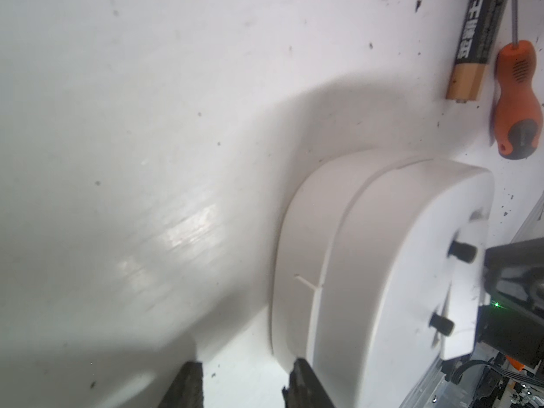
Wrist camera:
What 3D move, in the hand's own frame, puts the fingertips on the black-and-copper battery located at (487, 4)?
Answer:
To get to the black-and-copper battery located at (487, 4): 11.1 cm to the right, 10.5 cm up and 9.8 cm forward.
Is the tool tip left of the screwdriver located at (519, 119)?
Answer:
Yep
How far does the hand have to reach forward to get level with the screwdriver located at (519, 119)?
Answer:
14.1 cm in the pointing direction.
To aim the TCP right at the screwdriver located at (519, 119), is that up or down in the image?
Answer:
Up from the camera's view.
